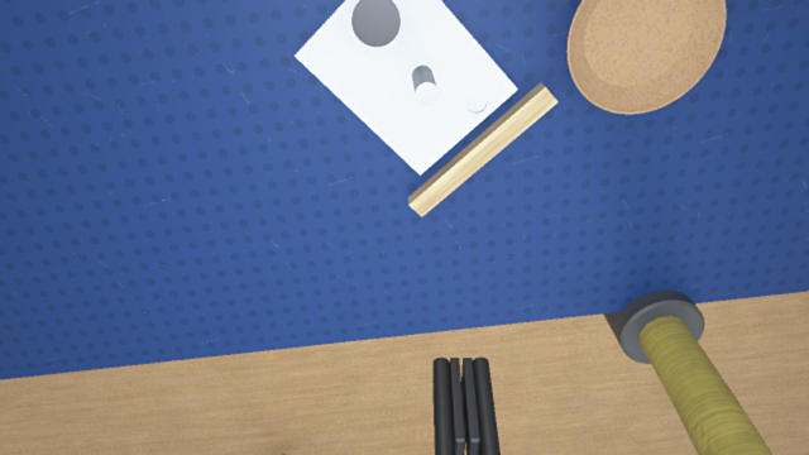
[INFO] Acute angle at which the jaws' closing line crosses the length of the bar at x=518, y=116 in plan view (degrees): 42
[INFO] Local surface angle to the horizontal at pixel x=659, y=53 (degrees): 0
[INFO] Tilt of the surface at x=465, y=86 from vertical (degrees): 90
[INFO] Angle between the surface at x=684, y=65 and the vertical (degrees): 51
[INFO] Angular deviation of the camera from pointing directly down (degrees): 30
